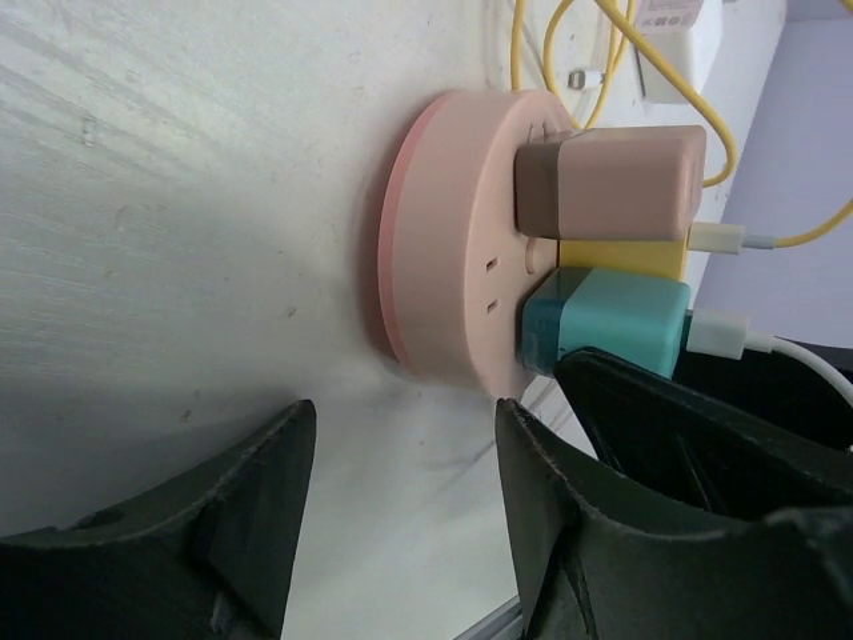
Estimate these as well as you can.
If the teal plug drifted to the left in the image, would it gain clearance from the pink charger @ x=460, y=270?
a) yes
b) no
b)

To line the pink charger up horizontally with the teal plug in the image, which way should it not slide, left or right?
a) left
b) right
a)

